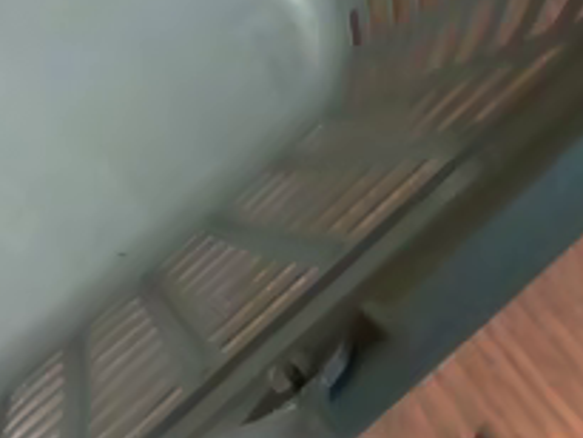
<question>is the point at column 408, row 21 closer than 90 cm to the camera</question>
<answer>Yep.</answer>
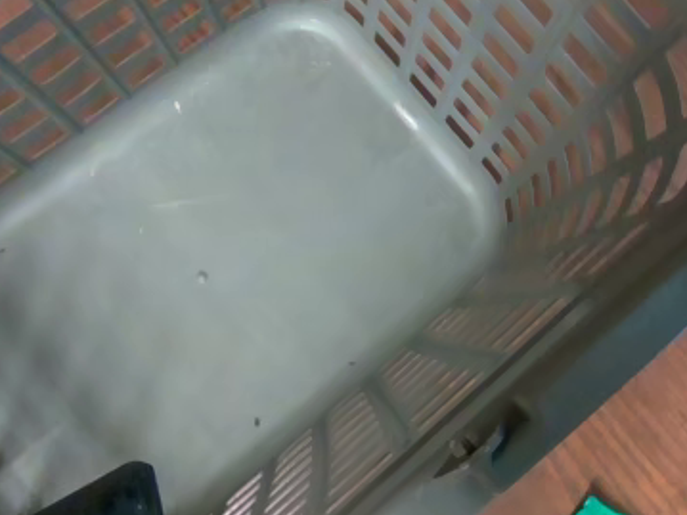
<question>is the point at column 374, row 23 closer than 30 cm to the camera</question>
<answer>Nope.</answer>
